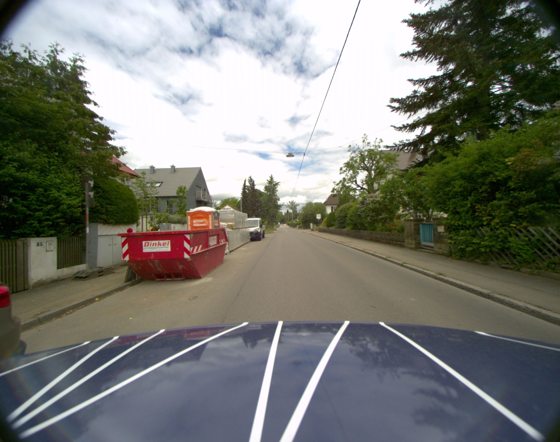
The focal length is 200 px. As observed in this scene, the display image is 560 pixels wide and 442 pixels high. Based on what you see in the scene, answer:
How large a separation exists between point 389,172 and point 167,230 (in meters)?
26.4

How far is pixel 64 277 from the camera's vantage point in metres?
5.29

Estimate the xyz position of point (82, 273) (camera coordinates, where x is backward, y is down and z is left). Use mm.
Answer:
(-5855, 1494, 5912)

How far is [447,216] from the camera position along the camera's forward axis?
6.85 m

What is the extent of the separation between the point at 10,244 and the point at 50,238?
0.65m

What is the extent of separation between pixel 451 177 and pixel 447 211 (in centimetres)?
116

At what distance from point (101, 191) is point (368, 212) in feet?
45.8

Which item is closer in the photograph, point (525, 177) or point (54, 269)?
point (525, 177)

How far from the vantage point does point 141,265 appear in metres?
4.84

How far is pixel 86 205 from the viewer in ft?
17.9

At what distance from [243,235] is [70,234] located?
9658mm

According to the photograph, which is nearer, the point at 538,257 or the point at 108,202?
the point at 538,257

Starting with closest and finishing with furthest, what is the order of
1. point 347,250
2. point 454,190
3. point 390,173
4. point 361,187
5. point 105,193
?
point 454,190 < point 105,193 < point 347,250 < point 361,187 < point 390,173

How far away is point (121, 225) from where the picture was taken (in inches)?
284

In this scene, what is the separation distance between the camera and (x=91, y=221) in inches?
241

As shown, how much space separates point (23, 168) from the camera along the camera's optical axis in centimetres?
444

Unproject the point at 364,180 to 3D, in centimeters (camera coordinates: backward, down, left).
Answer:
(-2217, -483, -940)

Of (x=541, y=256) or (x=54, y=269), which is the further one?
(x=54, y=269)

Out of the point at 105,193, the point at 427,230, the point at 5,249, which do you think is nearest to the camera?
the point at 5,249

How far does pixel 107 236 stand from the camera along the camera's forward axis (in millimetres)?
6800

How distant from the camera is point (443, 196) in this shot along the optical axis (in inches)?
265

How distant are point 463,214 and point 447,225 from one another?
26.3 inches

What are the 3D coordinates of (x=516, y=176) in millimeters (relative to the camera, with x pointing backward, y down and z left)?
(-4984, -1187, -5962)
